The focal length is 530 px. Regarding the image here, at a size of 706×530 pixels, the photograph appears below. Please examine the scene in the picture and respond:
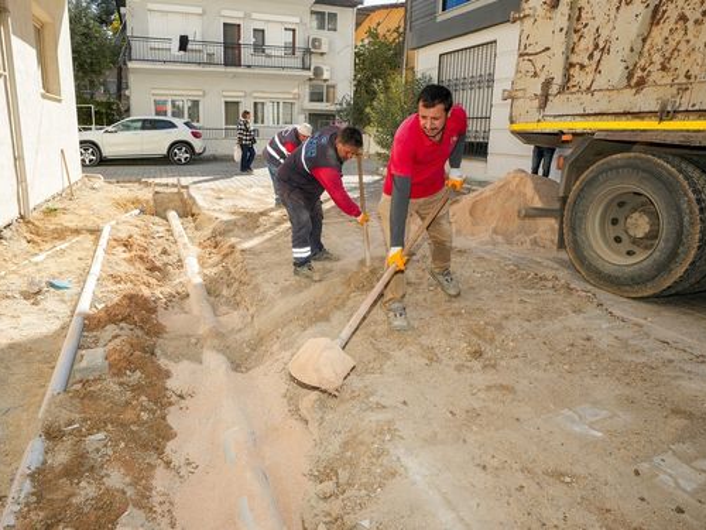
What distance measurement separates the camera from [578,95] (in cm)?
427

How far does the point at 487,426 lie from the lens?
2661mm

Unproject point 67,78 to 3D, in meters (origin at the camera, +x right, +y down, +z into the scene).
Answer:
(-5.56, -3.62, 10.45)

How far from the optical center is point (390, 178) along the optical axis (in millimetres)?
4153

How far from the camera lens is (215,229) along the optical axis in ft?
24.9

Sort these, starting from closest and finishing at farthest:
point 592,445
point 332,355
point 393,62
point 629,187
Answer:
point 592,445 → point 332,355 → point 629,187 → point 393,62

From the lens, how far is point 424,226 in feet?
13.2

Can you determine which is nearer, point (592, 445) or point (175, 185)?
point (592, 445)

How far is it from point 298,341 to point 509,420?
1.74m

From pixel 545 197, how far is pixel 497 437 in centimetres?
416

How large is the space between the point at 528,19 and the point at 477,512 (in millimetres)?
4275

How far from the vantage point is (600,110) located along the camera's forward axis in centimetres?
406

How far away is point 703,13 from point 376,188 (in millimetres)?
8202

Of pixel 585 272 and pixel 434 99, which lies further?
pixel 585 272

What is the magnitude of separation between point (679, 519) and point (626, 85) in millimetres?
3015

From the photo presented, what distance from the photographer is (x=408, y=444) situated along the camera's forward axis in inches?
101

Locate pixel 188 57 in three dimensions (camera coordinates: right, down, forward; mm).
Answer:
(-6404, -8086, 20885)

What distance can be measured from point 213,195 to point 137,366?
6747 mm

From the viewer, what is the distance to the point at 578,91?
14.0 ft

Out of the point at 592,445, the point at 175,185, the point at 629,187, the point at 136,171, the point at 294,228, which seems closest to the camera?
the point at 592,445

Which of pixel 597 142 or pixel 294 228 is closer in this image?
pixel 597 142

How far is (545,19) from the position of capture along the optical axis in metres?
4.57

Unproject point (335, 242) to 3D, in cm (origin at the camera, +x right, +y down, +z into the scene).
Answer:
(-22, -28, 660)
